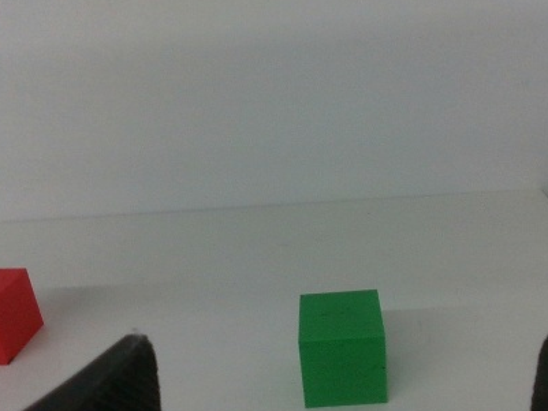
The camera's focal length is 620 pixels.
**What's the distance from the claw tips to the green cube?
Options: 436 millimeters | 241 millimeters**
241 millimeters

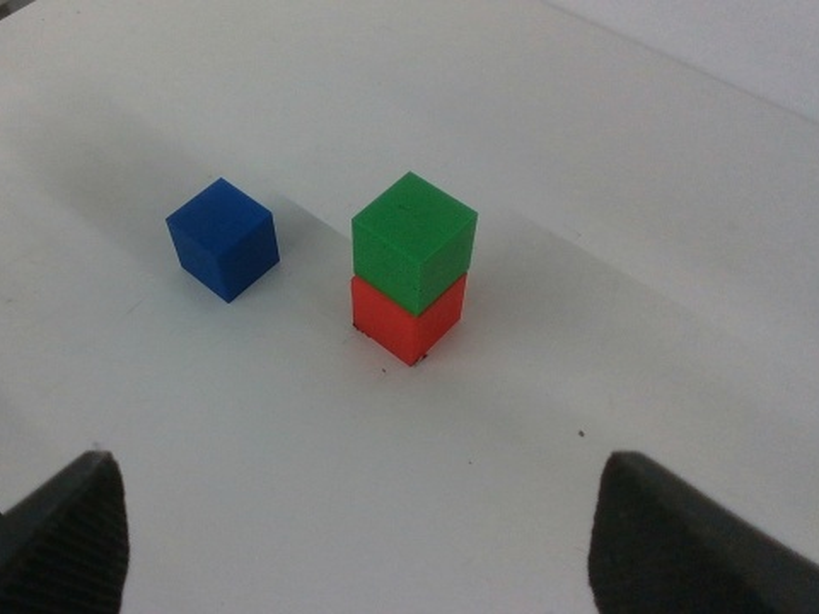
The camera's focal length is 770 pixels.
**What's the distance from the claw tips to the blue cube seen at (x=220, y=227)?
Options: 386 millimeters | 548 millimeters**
386 millimeters

